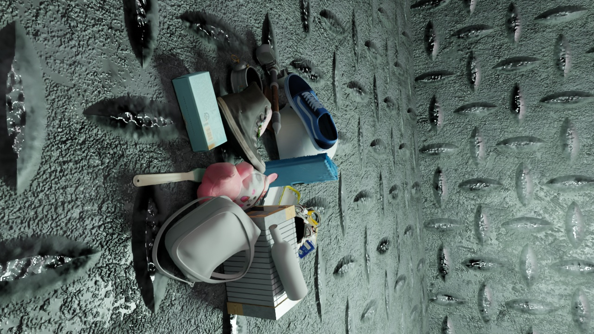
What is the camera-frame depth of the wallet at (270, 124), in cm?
127.2
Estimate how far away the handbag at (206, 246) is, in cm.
94.1
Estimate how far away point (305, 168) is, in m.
1.140
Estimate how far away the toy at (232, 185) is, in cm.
103.4
